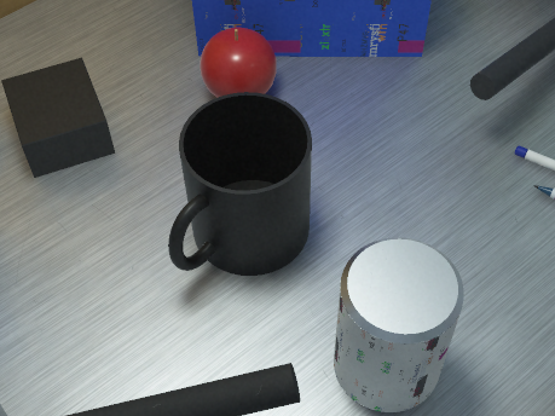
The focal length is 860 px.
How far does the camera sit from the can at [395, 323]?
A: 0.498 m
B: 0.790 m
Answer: A
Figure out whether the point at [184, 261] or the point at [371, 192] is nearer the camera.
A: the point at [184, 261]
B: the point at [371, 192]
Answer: A
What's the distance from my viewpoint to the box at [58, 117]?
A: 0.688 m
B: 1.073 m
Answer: A
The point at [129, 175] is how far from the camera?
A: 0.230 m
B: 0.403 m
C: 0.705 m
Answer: C
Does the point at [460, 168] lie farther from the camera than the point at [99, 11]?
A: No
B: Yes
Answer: A
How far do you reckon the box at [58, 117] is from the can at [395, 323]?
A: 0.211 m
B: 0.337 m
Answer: B
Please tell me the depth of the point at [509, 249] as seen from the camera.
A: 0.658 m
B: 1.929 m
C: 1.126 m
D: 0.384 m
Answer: A
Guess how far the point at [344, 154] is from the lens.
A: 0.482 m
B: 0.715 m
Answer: B
